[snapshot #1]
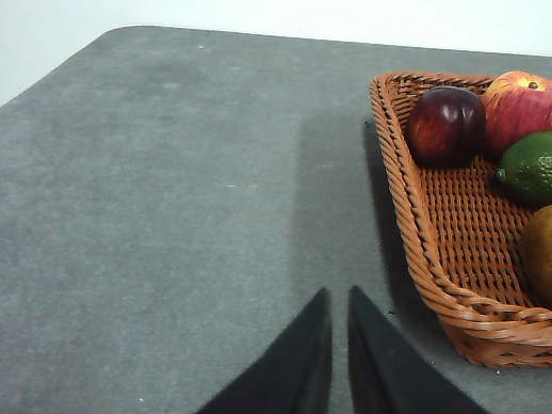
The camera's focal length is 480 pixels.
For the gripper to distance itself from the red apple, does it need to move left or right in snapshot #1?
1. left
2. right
1
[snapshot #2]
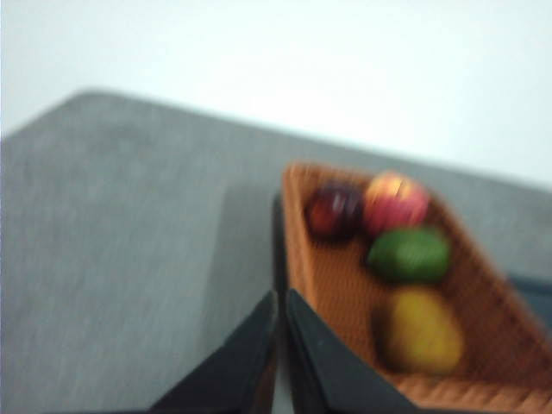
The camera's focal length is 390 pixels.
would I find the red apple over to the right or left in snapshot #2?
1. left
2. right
2
